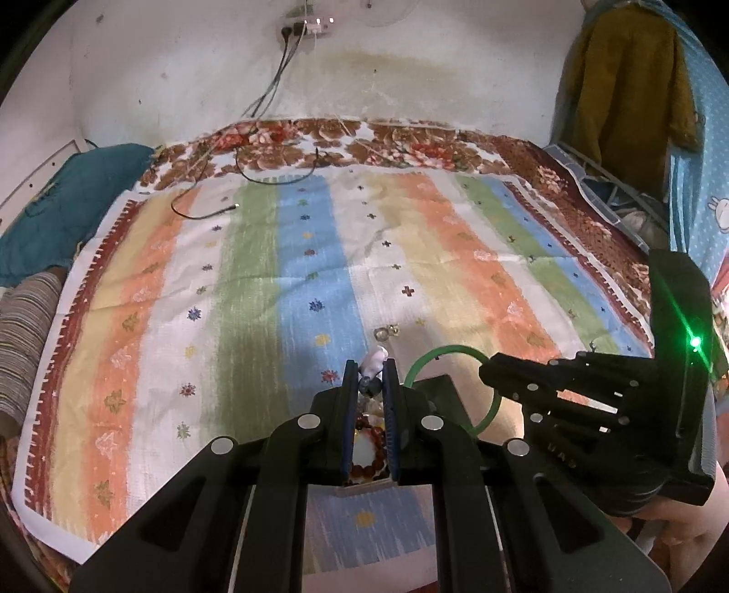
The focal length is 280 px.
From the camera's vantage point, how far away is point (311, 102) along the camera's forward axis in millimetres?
786

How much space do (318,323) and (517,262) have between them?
428 mm

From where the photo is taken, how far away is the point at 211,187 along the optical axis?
0.601 metres

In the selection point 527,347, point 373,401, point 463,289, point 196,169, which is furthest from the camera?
point 196,169

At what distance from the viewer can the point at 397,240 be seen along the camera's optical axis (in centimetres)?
51.7

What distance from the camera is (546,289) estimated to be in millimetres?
492

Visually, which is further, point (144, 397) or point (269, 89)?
point (269, 89)

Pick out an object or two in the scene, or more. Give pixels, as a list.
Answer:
- black cable (274, 183)

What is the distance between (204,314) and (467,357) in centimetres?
38.2

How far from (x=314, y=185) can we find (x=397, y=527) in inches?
26.90

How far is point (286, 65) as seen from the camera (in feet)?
2.148

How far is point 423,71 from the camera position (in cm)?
75.4

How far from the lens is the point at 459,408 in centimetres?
25.8

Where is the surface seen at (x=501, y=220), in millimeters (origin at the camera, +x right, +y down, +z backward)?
(347, -211, -654)

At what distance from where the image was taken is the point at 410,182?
2.332ft

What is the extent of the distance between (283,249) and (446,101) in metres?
0.903

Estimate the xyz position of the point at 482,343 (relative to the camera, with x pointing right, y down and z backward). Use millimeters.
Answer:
(167, 63, -386)

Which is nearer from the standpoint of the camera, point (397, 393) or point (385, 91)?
point (397, 393)
